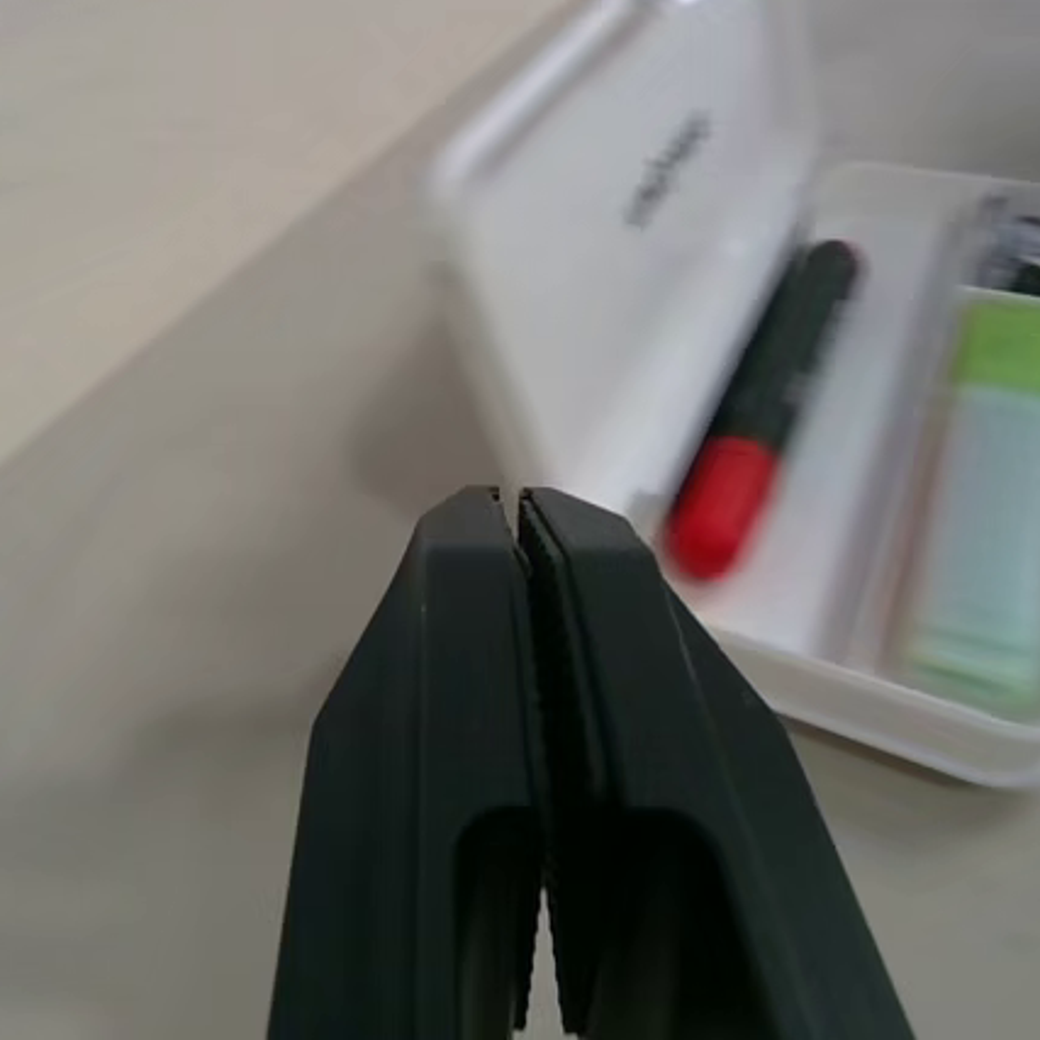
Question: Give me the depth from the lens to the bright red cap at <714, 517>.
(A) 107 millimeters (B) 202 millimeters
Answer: (B)

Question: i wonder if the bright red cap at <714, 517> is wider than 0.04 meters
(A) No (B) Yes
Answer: (A)

